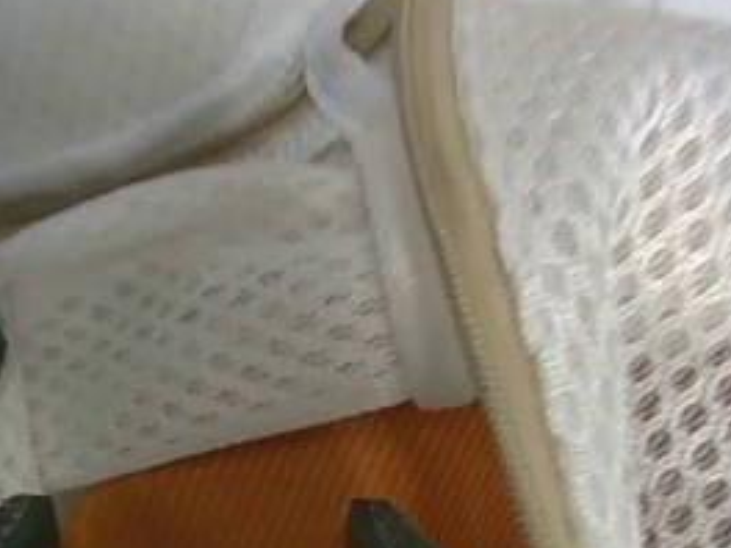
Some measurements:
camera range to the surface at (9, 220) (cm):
20
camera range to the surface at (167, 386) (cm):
15
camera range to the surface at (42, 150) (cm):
21
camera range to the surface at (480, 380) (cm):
14
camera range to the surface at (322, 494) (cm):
16
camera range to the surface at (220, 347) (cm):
15
